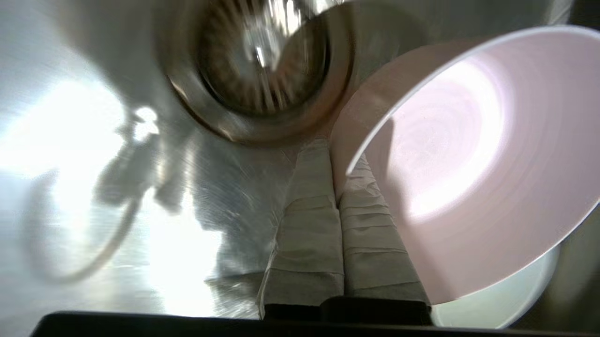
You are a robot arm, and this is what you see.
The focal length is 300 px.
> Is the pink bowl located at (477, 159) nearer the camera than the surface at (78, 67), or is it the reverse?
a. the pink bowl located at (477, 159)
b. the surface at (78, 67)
b
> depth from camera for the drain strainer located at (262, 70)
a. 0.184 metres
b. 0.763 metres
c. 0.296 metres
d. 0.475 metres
a
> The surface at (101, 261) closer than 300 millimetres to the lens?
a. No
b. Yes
b
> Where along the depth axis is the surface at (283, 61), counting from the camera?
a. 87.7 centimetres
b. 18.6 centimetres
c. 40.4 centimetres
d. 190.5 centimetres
b
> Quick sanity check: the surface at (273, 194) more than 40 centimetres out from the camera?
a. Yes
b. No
b
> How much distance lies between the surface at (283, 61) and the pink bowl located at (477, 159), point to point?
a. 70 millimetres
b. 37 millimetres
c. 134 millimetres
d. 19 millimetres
c
